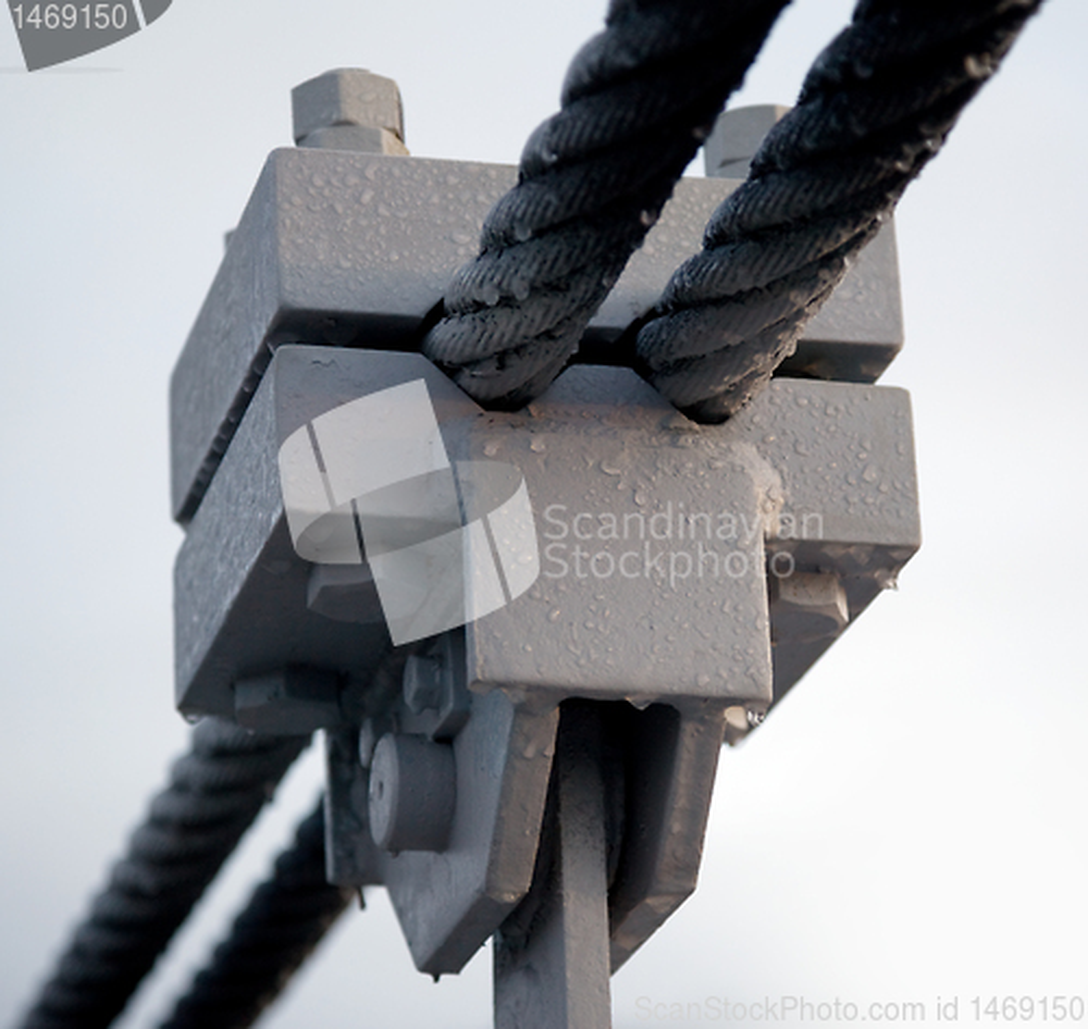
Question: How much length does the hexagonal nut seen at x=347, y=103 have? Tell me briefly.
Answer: Somewhere around 0.05 meters.

